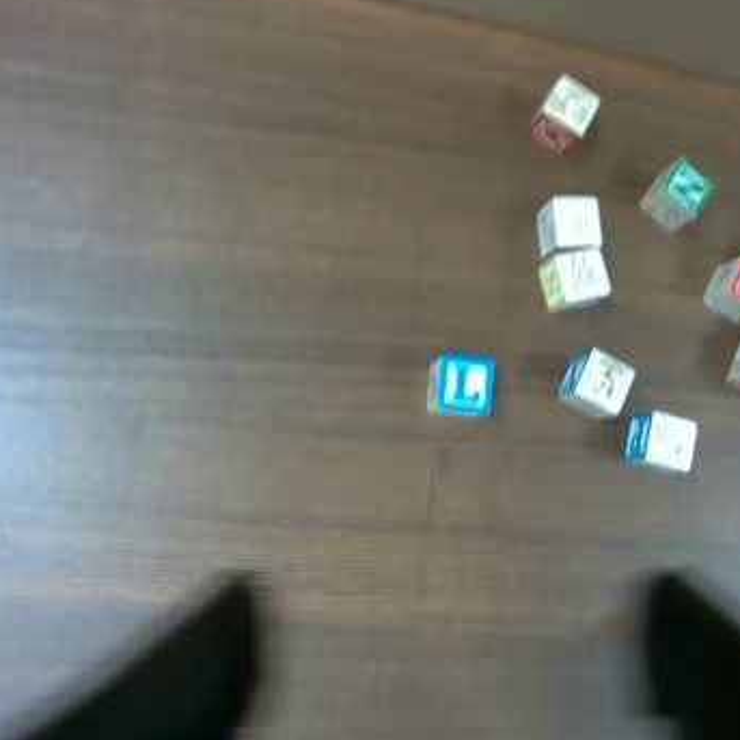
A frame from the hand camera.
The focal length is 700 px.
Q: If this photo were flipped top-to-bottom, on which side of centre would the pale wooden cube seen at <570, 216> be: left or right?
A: right
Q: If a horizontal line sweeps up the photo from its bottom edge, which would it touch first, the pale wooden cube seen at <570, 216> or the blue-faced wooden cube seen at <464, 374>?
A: the blue-faced wooden cube
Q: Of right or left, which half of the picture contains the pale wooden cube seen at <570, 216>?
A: right
